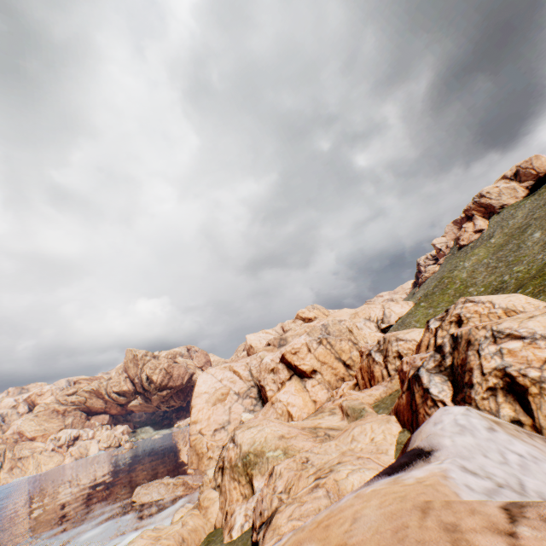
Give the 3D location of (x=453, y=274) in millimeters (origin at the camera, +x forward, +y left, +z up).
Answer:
(74062, -48951, -347)

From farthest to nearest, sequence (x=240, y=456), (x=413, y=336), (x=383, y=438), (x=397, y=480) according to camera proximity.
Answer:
(x=413, y=336)
(x=240, y=456)
(x=383, y=438)
(x=397, y=480)

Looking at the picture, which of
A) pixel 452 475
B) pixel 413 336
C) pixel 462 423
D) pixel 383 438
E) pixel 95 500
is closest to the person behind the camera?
pixel 452 475

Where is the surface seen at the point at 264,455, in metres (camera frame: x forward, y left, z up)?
(24.52, 0.73, -16.36)

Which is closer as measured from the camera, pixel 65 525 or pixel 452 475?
pixel 452 475

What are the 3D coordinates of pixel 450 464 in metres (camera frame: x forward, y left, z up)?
(3.88, -2.53, -2.72)

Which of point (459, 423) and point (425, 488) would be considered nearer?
point (425, 488)

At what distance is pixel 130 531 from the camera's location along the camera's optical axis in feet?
113

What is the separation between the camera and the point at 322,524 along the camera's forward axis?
3.62 metres

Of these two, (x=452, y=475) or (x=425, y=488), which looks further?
(x=452, y=475)

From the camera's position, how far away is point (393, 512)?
3.00 m

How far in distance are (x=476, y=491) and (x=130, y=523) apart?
51.1 metres

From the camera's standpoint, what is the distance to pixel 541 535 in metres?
2.13

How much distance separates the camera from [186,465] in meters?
61.2

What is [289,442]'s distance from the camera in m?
26.0

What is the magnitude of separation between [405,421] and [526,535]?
20427mm

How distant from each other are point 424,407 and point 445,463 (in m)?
15.4

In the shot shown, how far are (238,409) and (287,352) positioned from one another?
18.9 m

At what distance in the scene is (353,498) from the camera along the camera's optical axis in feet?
12.6

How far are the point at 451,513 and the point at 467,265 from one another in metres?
86.7

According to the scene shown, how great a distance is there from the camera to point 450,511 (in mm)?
2658

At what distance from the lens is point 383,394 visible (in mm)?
36281

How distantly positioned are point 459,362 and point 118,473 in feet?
296
